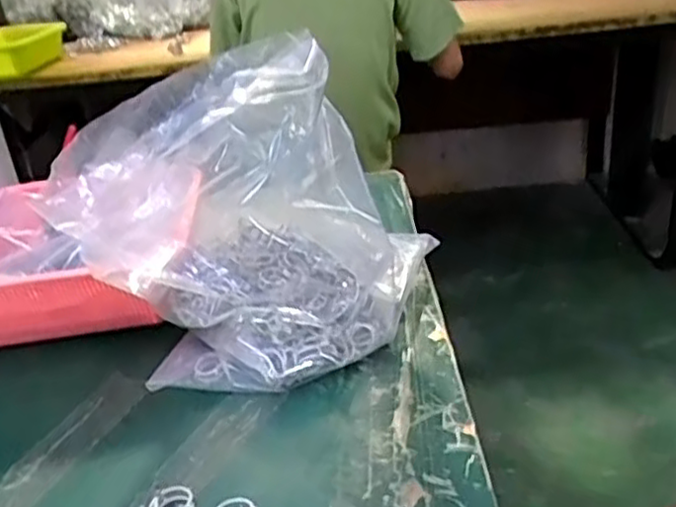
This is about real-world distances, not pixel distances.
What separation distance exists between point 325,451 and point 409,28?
2.665ft

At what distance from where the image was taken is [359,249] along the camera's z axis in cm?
57.6

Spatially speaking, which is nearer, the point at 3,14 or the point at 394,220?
the point at 394,220

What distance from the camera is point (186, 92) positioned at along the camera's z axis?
557 millimetres

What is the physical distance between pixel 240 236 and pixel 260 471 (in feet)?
0.674

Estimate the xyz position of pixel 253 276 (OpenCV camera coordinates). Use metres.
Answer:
(-0.067, 0.018, 0.573)

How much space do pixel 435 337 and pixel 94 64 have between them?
122.8 centimetres

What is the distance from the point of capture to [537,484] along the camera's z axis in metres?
1.298

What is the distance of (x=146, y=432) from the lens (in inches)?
20.22

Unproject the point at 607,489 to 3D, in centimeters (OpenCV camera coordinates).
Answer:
(48.3, 42.4, 129.4)

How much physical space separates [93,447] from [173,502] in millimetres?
95

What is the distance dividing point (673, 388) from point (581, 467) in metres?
0.318

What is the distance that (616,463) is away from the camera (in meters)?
1.335

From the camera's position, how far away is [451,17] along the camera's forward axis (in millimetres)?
1033

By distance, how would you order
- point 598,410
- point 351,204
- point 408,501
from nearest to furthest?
point 408,501 < point 351,204 < point 598,410

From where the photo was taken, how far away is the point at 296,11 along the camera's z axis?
1127 mm

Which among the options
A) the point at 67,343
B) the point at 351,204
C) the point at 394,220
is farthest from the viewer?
the point at 394,220

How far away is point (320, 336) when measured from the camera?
1.755 ft

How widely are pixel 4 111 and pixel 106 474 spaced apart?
1.604 meters

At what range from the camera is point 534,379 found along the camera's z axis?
5.116ft

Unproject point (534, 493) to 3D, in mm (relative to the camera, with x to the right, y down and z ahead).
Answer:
(349, 427, 1281)

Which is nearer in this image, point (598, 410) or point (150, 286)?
point (150, 286)

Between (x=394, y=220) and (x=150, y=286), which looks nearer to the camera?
(x=150, y=286)
